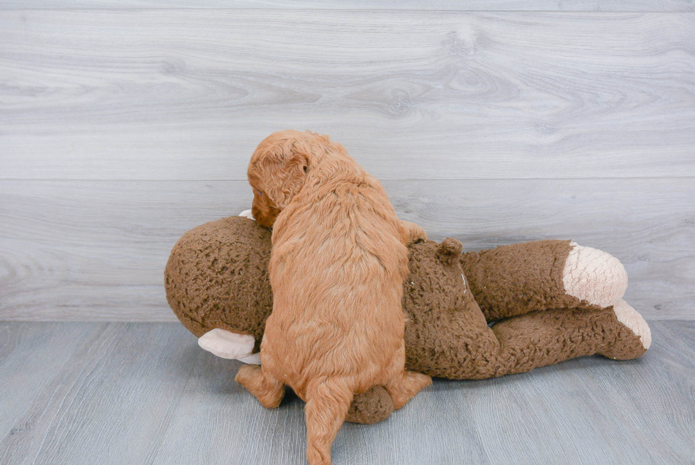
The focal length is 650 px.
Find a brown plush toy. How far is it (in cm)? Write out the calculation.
Location: (434, 306)
Opposite edges: (168, 288), (643, 320)
Size in pixels = √((643 - 168)² + (320 - 288)²) = 476 px
Physical size ≈ 50.0 cm
Distance = focal length × physical size / size in pixels = 650 × 50.0 / 476 = 68.3 cm
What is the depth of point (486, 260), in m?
0.740
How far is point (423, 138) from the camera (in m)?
0.762
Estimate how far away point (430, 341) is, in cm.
67.4
